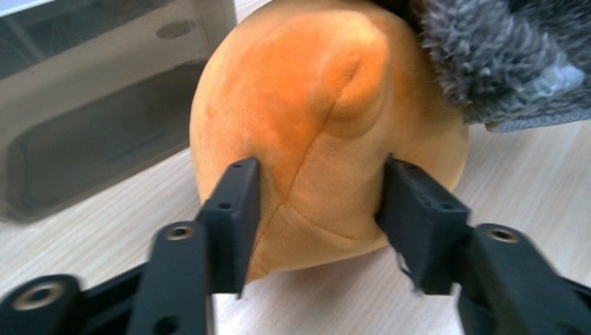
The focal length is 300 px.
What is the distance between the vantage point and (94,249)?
187 mm

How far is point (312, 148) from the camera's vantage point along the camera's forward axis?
9.4 centimetres

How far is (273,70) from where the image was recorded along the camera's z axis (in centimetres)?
9.2

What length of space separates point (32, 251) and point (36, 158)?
0.060 meters

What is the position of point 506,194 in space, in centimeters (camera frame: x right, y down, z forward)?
(12.9, 1.7, 18.4)

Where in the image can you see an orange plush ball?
(314, 105)

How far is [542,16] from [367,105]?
72 mm

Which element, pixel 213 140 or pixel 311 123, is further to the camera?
pixel 213 140

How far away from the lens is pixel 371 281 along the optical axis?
0.159m

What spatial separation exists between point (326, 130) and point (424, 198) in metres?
0.034

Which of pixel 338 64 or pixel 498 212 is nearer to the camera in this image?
pixel 338 64

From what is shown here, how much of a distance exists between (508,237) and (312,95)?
59 millimetres

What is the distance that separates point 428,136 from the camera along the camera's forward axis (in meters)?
0.108

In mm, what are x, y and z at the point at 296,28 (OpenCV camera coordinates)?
(0, -42, 91)

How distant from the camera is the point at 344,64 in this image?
0.082 m

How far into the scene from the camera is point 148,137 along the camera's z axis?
24.9cm

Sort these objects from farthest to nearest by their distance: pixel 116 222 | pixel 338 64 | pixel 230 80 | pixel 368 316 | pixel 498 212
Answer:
pixel 116 222 > pixel 498 212 > pixel 368 316 > pixel 230 80 > pixel 338 64

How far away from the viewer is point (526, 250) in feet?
0.204
